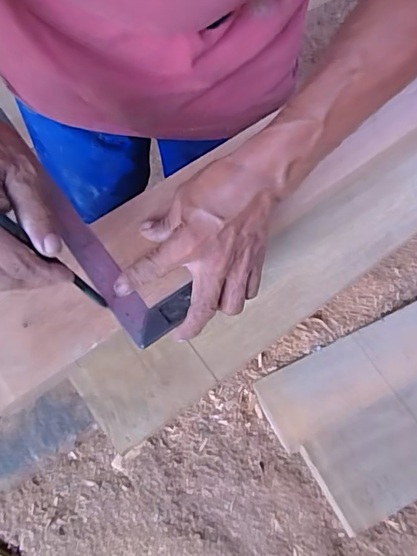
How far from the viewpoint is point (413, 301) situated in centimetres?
71.0

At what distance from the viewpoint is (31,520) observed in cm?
58.2

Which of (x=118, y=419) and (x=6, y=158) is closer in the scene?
(x=6, y=158)

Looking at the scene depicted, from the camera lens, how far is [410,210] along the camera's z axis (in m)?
0.57

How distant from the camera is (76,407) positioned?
494mm

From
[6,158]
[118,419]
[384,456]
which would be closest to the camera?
[6,158]

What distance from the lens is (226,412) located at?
2.097 ft

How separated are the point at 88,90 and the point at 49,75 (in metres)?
0.04

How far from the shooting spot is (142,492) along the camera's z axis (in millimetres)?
597

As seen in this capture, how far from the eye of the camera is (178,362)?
0.48 m

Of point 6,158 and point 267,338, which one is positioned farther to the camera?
point 267,338

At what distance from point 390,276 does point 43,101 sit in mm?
534

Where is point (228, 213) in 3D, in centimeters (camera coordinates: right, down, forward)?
(1.6, -5.2, 38.9)

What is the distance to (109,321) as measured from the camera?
16.54 inches

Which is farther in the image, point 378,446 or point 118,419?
point 378,446

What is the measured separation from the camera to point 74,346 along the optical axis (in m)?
0.41

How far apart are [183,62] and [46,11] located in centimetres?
13.4

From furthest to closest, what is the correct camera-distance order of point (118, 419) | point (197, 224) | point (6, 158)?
point (118, 419) > point (197, 224) > point (6, 158)

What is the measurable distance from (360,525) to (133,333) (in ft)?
1.14

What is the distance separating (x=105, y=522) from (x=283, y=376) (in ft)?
0.94

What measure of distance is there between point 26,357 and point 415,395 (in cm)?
47.4

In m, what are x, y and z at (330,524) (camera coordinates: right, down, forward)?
(0.146, 0.298, 0.601)

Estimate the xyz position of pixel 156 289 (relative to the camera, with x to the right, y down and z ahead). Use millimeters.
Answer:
(-48, 10, 433)
